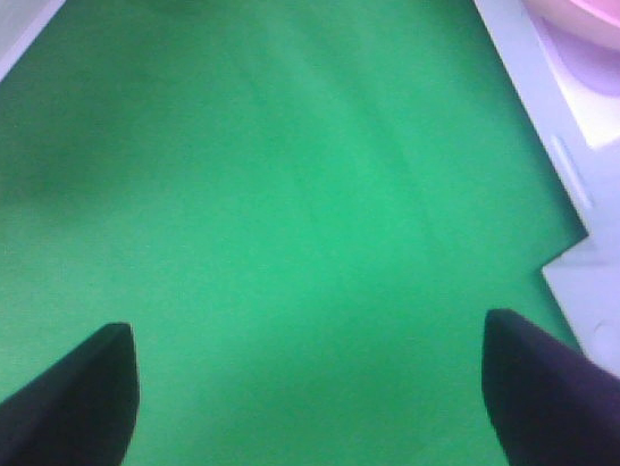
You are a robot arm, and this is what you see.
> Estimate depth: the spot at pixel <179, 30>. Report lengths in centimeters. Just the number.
27
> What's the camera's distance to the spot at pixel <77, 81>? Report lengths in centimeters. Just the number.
26
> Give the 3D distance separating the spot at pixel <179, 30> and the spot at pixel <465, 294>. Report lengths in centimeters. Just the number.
19
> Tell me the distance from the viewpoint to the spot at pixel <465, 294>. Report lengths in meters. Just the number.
0.29
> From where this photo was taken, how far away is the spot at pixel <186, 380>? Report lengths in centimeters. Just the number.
26
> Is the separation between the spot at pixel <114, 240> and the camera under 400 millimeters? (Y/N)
Y
